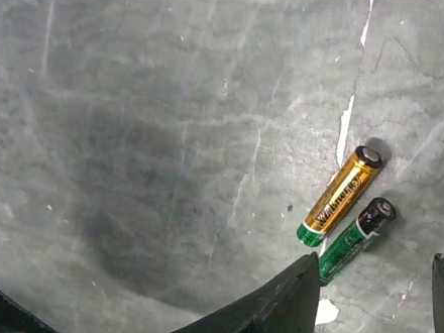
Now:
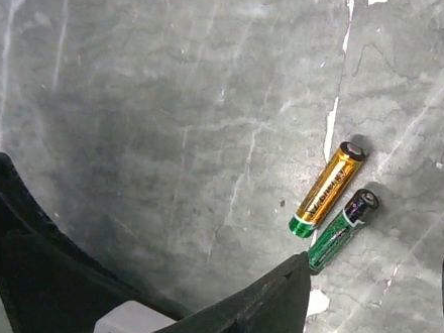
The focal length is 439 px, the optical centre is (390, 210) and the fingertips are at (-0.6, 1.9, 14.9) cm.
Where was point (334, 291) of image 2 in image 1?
[344, 301]
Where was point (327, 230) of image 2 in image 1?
[338, 240]
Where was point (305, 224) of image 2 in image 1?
[314, 233]
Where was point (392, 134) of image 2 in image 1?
[413, 139]
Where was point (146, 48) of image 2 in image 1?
[142, 34]
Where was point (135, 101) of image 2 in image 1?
[131, 91]
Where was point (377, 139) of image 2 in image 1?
[396, 144]
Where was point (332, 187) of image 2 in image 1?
[345, 195]
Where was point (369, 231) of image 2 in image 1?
[384, 242]
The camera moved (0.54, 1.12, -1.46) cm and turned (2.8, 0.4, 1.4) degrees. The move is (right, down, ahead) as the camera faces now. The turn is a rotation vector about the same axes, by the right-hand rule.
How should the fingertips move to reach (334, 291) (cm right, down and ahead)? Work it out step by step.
Match in image 1: (344, 301)
Lens distortion: small
With the camera's turn undone = (344, 301) rotated by (-2.8, -0.4, -1.4) degrees = (343, 325)
Disparity in y = 325 − 291 = 34 px
Pixels from centre = 325 − 210 = 115 px
Depth = (focal length × move down − pixels from centre × move ahead) / disparity = (439 × 1.12 − 115 × (-1.46)) / 34 = (491.68 − (-167.9)) / 34 = 659.58 / 34 = 19.4 cm
Right of the camera = (x − centre x) × depth / focal length = (334 − 390) × 19.4 / 439 = -2.5 cm
Down from the camera = (y − centre y) × depth / focal length = (291 − 210) × 19.4 / 439 = 3.6 cm
From the fingertips = (right, down, depth) − fingertips = (-2.5, 3.6, 19.4) − (-0.6, 1.9, 14.9) = (-1.9, 1.7, 4.5) cm
Between the fingers? no
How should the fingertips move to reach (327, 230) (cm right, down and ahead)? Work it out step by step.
Match in image 1: (338, 240)
Lens distortion: small
With the camera's turn undone = (338, 240) rotated by (-2.8, -0.4, -1.4) degrees = (336, 263)
Disparity in y = 263 − 230 = 33 px
Pixels from centre = 263 − 210 = 53 px
Depth = (focal length × move down − pixels from centre × move ahead) / disparity = (439 × 1.12 − 53 × (-1.46)) / 33 = (491.68 − (-77.38)) / 33 = 569.06 / 33 = 17.2 cm
Right of the camera = (x − centre x) × depth / focal length = (327 − 390) × 17.2 / 439 = -2.5 cm
Down from the camera = (y − centre y) × depth / focal length = (230 − 210) × 17.2 / 439 = 0.8 cm
From the fingertips = (right, down, depth) − fingertips = (-2.5, 0.8, 17.2) − (-0.6, 1.9, 14.9) = (-1.9, -1.1, 2.3) cm
Between the fingers? no
